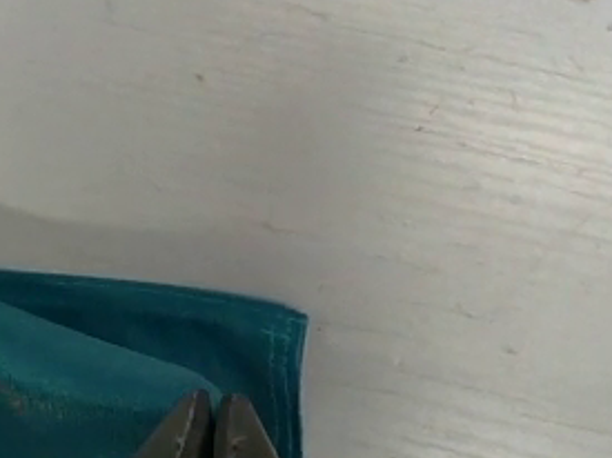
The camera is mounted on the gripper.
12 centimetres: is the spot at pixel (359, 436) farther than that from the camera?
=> Yep
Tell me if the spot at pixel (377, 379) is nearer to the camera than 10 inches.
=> Yep
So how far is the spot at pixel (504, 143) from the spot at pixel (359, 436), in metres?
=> 0.076 metres
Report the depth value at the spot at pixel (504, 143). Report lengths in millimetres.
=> 200 millimetres
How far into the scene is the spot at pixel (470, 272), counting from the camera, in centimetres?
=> 20.3 centimetres
